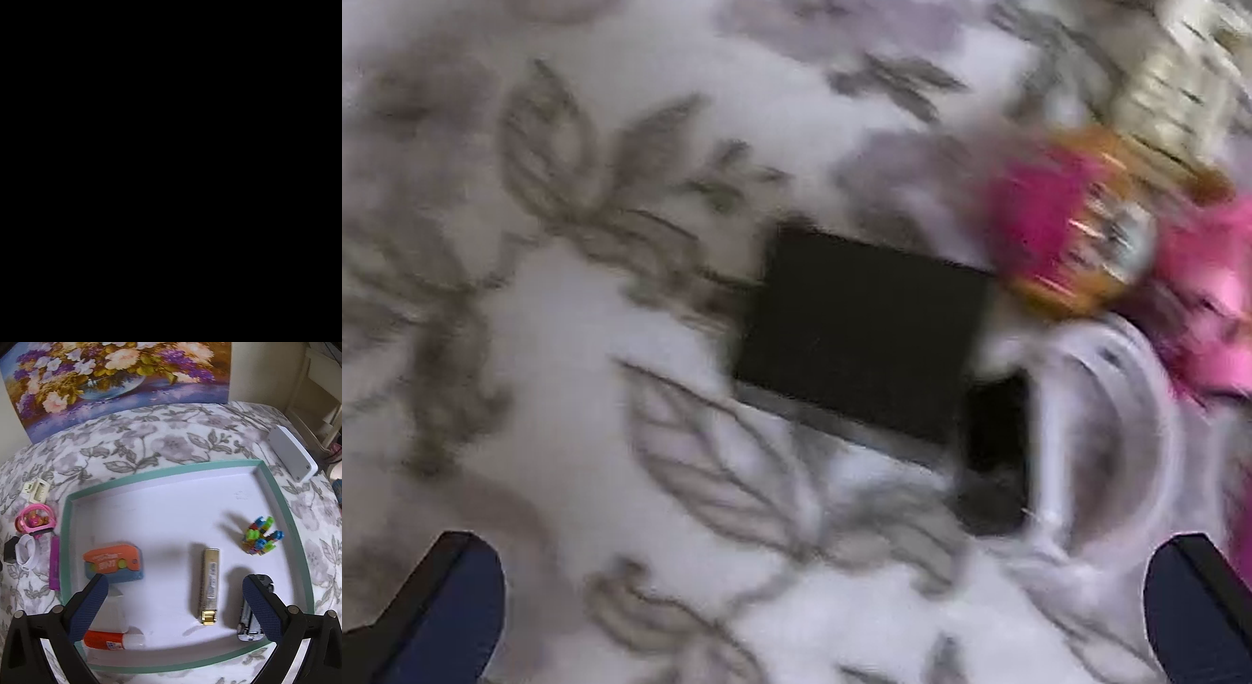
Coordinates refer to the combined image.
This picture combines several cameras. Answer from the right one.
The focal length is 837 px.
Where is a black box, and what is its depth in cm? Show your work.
Pixel: (864, 350)
Opposite edges: (745, 310), (972, 371)
Size in the image = √((972 - 745)² + (371 - 310)²) = 235 px
Actual size ≈ 5.0 cm
Depth = focal length × actual size / size in the image = 837 × 5.0 / 235 = 17.8 cm
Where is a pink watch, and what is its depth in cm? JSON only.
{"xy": [1245, 303], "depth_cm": 16.4}
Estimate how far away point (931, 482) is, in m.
0.20
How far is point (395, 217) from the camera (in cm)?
20.5
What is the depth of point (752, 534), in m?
0.19
